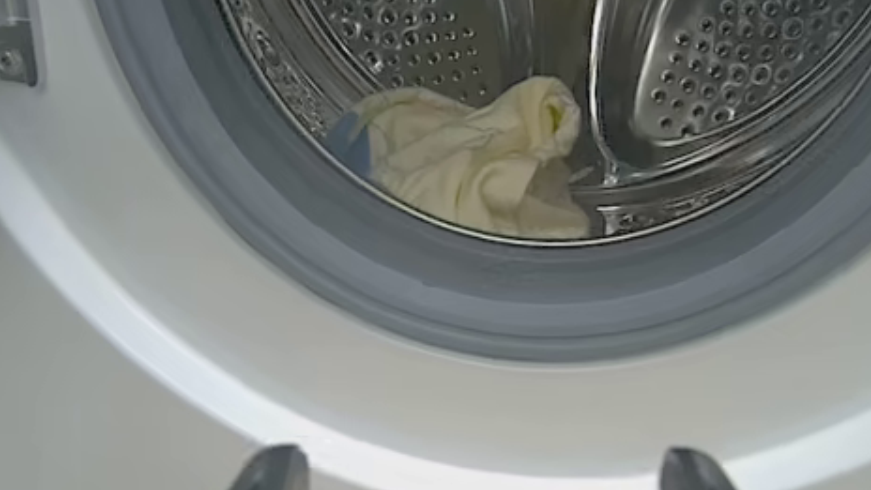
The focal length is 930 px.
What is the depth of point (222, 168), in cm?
37.1
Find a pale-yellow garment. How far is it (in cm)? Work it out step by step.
Pixel: (470, 162)
Edge pixels: (369, 172), (566, 156)
Size in the image = sqrt((566 - 369)^2 + (172 - 156)^2) = 198 px
Physical size ≈ 8.6 cm
Distance from the camera = focal length * physical size / size in the image = 930 * 8.6 / 198 = 40.4 cm
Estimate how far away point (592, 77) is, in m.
0.390
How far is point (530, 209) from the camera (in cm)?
40.8
